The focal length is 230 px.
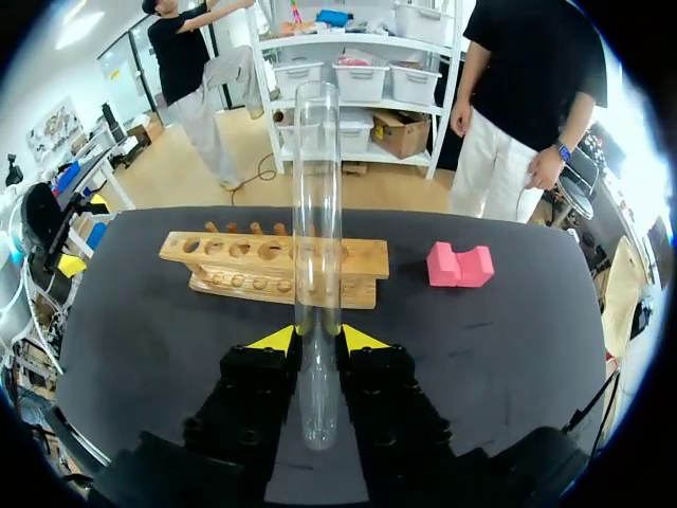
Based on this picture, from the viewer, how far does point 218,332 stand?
233mm

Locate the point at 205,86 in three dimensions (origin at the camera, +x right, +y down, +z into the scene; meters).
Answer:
(-0.702, -0.943, 0.918)

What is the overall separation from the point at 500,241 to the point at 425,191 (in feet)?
4.275

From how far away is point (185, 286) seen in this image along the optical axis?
0.270 m

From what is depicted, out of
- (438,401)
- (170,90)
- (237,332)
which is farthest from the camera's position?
(170,90)

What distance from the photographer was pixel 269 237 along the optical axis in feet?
0.673

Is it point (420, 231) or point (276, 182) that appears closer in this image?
point (420, 231)

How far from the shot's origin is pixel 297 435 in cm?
16.7

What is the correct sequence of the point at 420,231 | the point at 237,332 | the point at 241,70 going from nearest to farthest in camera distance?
the point at 237,332, the point at 420,231, the point at 241,70

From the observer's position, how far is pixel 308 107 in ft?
0.329

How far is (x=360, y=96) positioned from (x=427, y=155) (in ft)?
2.353

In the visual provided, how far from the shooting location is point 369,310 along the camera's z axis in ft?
0.808

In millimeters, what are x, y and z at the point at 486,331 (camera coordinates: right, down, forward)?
(203, 107, 214)

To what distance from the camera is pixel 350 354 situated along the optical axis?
3.16 inches

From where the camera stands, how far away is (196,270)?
245 millimetres

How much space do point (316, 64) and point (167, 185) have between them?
1759 millimetres

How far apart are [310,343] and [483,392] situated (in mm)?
242

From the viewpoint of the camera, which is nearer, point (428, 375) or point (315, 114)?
point (315, 114)

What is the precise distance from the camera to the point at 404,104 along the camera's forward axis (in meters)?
1.073

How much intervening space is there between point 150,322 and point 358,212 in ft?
1.160

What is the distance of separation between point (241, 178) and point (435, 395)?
1.819 metres

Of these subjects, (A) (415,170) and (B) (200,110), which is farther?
(A) (415,170)

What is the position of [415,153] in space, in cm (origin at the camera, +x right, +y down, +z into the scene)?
(65.0, -67.4, 143.4)
